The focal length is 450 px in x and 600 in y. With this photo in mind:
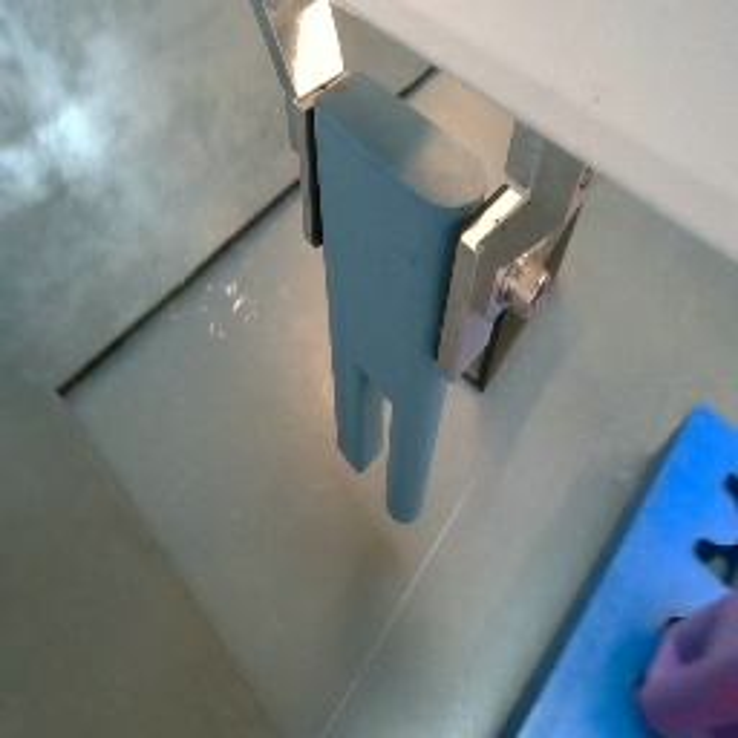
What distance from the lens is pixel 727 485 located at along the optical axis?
0.250m

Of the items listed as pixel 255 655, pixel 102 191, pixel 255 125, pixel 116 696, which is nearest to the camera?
pixel 116 696

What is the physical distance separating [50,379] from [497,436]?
0.315 metres

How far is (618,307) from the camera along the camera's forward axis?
0.366m

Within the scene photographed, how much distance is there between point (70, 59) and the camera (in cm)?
32.8

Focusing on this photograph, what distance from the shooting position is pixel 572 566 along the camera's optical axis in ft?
0.896

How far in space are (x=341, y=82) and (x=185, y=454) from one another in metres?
0.234

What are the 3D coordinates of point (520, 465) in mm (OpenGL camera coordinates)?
(108, -47, -303)

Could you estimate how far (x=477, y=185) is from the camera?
109 mm

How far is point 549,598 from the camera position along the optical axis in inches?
10.43

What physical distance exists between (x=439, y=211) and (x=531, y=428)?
0.239 metres

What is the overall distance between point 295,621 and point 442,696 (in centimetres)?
8.7

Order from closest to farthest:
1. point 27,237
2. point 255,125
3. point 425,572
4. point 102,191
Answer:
point 425,572 → point 27,237 → point 102,191 → point 255,125

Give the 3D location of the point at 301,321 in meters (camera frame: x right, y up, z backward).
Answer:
(-0.047, 0.030, -0.358)

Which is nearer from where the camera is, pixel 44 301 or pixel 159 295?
pixel 44 301

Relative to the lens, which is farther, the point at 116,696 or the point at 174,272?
the point at 174,272

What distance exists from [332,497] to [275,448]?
0.159 feet

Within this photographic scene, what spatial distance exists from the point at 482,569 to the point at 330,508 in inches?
3.86

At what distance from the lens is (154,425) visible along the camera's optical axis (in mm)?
316

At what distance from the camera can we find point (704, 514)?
0.235 meters

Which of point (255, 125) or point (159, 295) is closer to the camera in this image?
point (159, 295)

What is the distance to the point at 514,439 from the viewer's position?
1.022 feet

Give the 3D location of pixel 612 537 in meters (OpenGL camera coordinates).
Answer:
(0.149, -0.073, -0.264)
